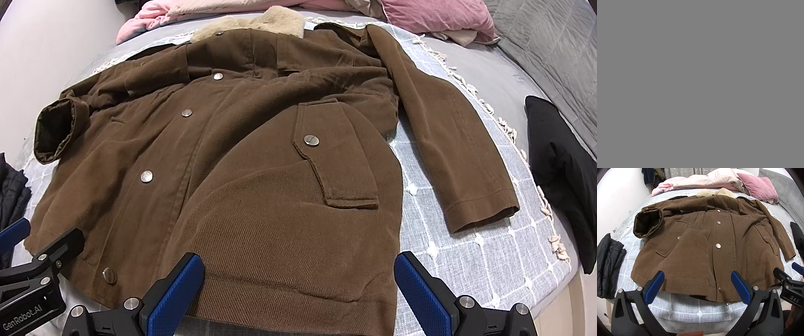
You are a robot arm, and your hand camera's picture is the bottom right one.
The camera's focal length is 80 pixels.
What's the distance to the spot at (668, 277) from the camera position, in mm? Roughly 121 mm
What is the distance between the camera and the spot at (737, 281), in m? Roughly 0.086 m
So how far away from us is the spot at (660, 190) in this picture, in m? Roughly 0.665 m
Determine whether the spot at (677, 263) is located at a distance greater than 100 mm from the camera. Yes
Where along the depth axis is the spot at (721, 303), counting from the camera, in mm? Roughly 129 mm
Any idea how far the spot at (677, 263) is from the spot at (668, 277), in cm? Roughly 3.1 cm
